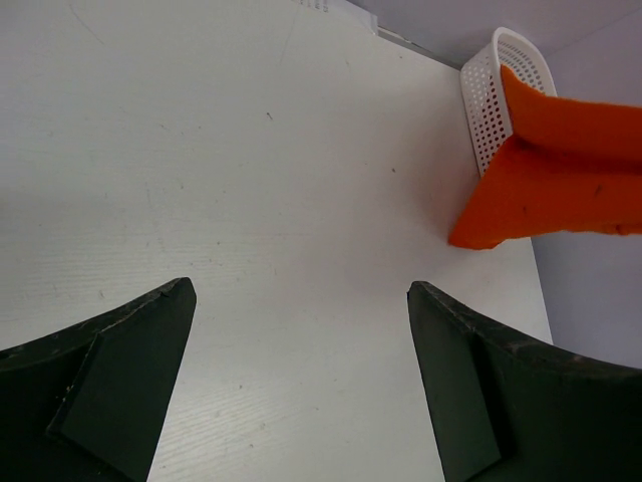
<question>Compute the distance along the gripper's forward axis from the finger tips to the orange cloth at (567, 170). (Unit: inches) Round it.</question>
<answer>10 inches</answer>
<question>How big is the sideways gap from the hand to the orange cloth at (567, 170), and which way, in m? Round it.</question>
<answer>right 0.28 meters</answer>
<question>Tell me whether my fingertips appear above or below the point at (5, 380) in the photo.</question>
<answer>above</answer>
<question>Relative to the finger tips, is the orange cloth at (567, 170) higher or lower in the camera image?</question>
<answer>higher</answer>
